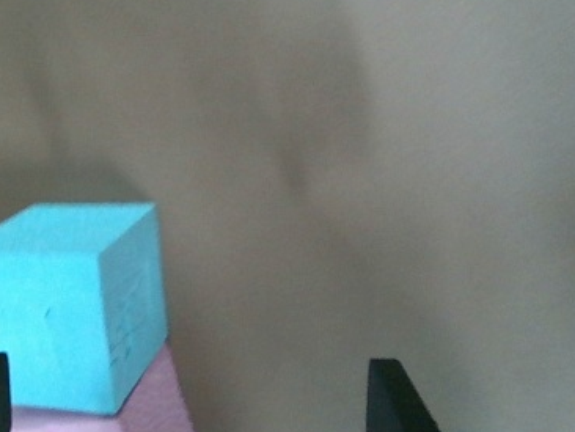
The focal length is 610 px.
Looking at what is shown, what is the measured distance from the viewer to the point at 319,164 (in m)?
0.236

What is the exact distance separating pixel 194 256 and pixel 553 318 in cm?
14.1

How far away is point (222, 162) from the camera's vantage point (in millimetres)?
242

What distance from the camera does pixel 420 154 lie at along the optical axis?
0.753 feet

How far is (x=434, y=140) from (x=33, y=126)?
16.4 cm

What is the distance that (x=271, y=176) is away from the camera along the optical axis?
241 mm

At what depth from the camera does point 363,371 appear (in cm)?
26.3

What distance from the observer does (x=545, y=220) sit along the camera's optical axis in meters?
0.231

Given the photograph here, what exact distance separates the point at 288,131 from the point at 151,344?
104mm

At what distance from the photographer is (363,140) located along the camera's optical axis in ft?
0.757

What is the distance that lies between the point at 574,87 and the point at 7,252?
0.203m

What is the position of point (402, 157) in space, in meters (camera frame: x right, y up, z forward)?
(0.043, 0.022, 0.231)

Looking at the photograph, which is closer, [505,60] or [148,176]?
[505,60]

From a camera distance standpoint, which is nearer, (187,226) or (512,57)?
(512,57)

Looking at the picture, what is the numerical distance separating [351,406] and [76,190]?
0.149 meters

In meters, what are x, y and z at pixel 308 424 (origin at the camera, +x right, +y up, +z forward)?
(0.008, -0.090, 0.276)

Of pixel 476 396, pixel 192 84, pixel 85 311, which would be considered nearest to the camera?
pixel 85 311

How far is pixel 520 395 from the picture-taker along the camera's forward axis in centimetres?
25.6

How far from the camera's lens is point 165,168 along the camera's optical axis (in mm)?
247

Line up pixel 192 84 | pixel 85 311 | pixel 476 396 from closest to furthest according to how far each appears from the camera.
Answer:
pixel 85 311 → pixel 192 84 → pixel 476 396

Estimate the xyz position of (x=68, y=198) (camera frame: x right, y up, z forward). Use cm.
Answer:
(-9.5, 0.7, 25.8)

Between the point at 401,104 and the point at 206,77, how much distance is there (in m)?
0.074

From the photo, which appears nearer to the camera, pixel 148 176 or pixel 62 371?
pixel 62 371
